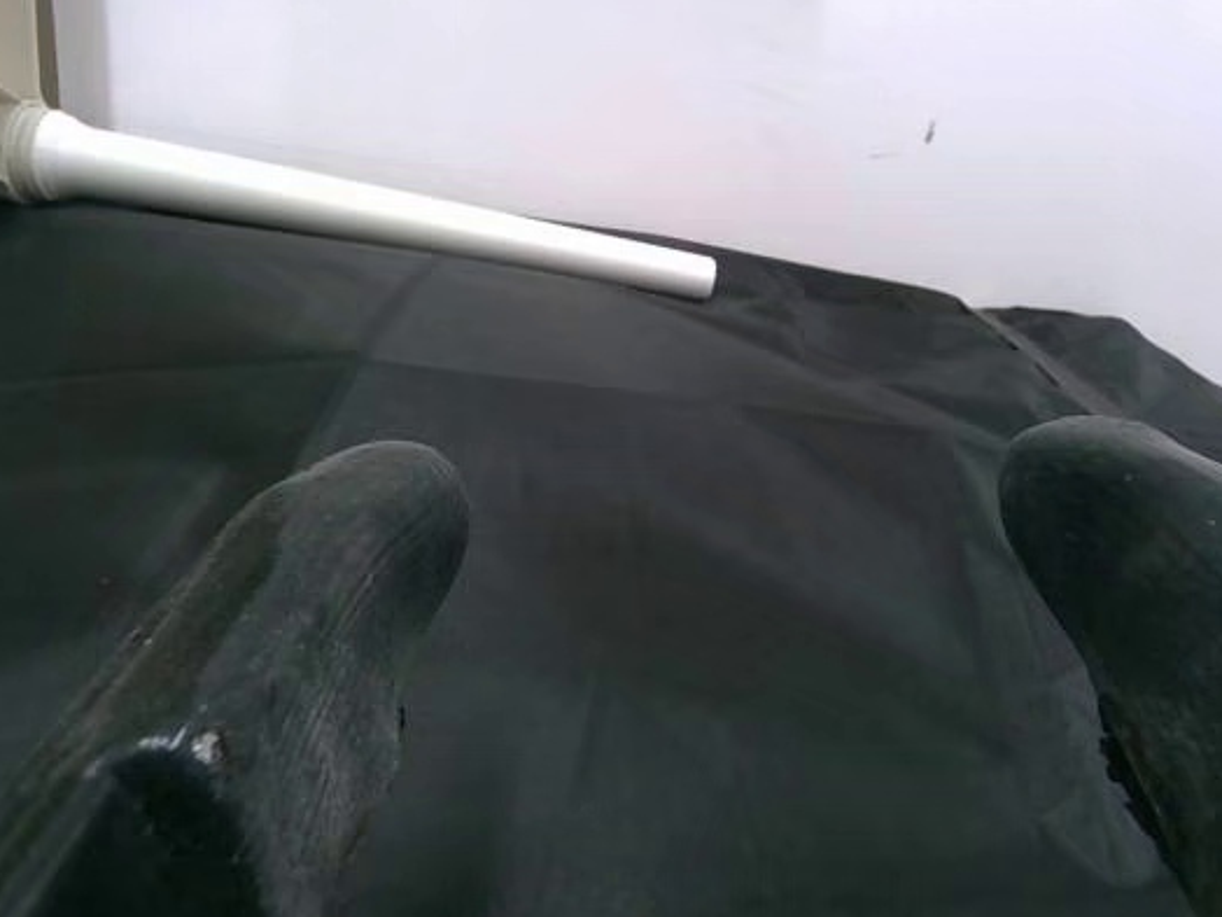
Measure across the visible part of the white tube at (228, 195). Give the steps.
Actual span ~ 29.7 cm
Opposite edges: (5, 145), (587, 277)
Span in the image = sqrt((587 - 5)**2 + (277 - 145)**2) = 597 px
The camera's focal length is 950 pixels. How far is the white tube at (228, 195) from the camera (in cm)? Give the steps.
Depth = focal length * actual span / span in the image = 950 * 29.7 / 597 = 47.3 cm
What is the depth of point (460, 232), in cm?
51.4
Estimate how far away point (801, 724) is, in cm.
23.0
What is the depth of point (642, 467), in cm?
34.2
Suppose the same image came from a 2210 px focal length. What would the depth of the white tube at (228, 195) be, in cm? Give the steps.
Depth = focal length * actual span / span in the image = 2210 * 29.7 / 597 = 109.9 cm
